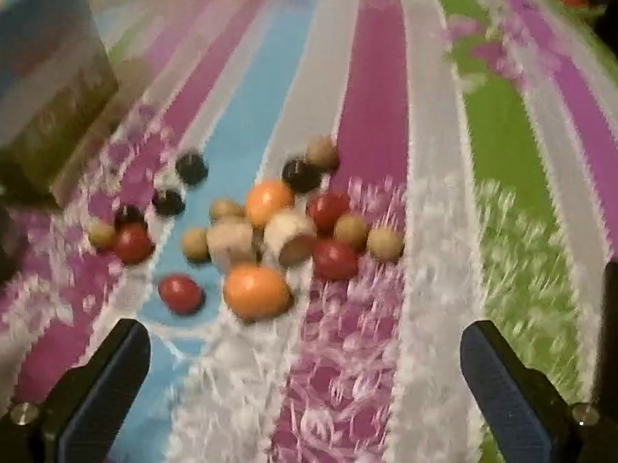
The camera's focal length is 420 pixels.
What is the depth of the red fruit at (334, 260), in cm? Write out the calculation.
Physical span ≈ 2.8 cm
Endpoints: (313, 260), (357, 260)
Span in the image = 357 − 313 = 44 px
Depth = focal length × physical span ÷ span in the image = 420 × 2.8 ÷ 44 = 26.7 cm
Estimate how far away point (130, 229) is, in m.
0.298
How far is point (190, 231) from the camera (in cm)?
29.0
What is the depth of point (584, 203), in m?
0.259
